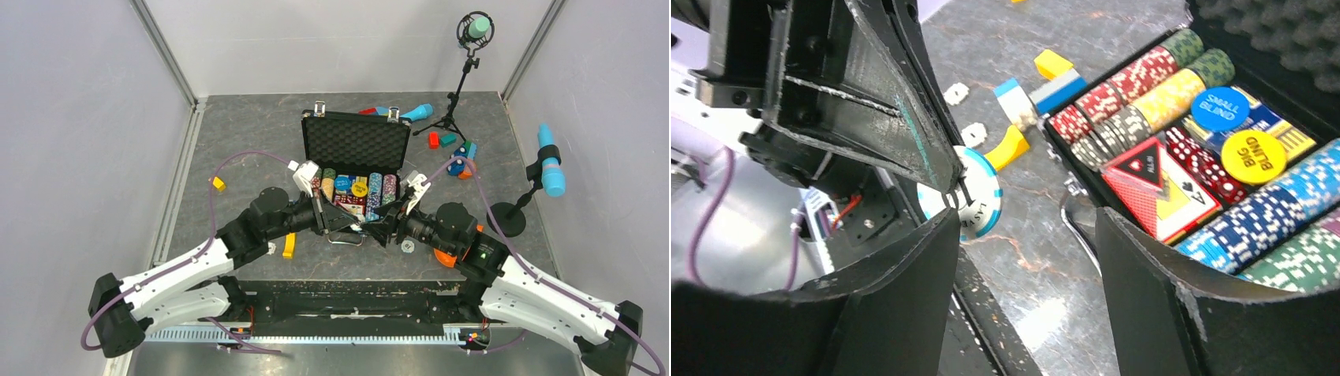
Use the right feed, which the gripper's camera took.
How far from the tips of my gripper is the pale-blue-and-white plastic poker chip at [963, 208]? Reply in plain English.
My estimate: 26mm.
